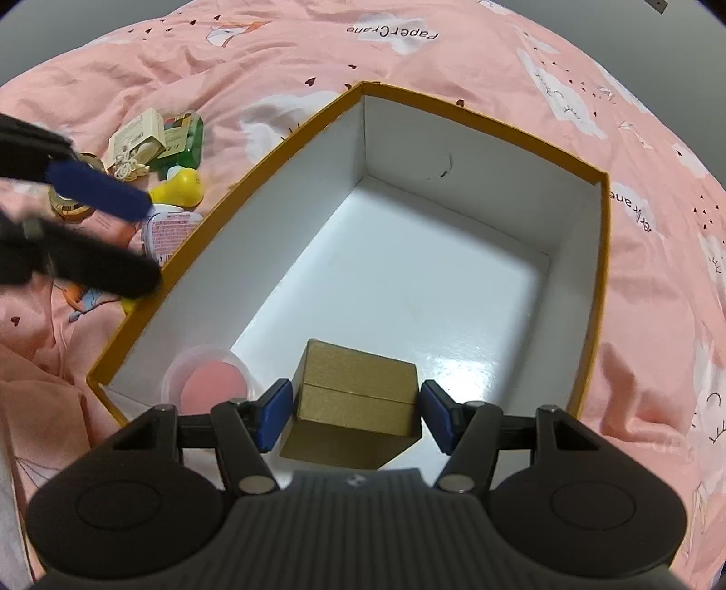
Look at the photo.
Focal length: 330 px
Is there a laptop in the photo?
No, there is no laptop in view.
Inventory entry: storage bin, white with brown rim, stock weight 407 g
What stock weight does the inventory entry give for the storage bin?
407 g
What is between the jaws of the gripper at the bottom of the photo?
A brownish-gold box
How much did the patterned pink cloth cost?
Can't tell from the photo
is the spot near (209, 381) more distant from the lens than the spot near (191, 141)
No.
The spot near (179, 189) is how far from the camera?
Approximately 27.0 centimeters.
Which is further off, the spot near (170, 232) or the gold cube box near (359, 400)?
The spot near (170, 232).
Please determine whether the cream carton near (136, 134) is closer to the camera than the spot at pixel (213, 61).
Yes.
